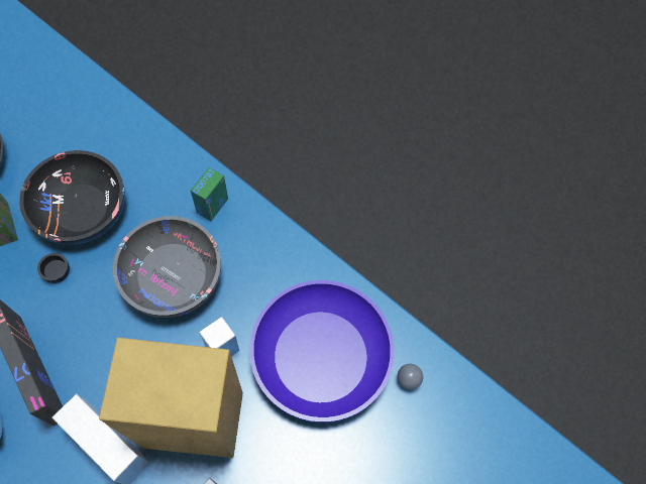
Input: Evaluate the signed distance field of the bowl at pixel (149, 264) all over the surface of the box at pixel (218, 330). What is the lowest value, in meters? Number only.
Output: 0.03
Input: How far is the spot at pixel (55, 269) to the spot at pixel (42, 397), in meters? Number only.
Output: 0.16
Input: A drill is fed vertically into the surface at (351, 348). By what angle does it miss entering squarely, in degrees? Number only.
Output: 0
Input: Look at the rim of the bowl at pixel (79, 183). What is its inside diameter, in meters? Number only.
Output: 0.10
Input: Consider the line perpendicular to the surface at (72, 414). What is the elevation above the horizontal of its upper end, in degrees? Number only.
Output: 90
